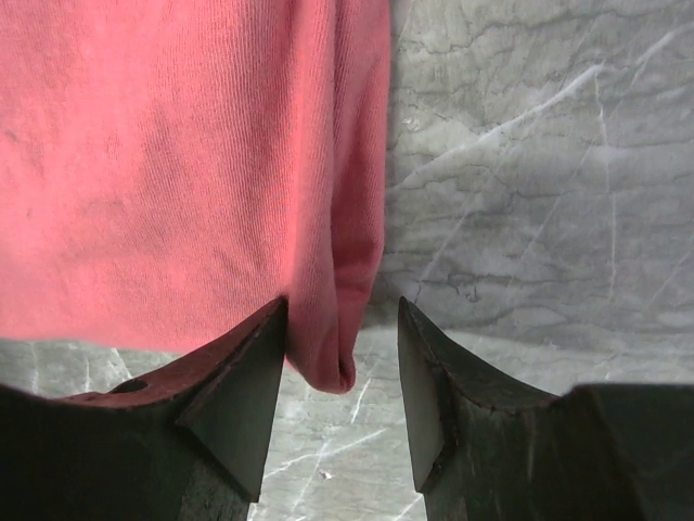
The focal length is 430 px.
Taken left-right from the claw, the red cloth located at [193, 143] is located 0.046 m left.
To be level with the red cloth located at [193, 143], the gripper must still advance 0.031 m.
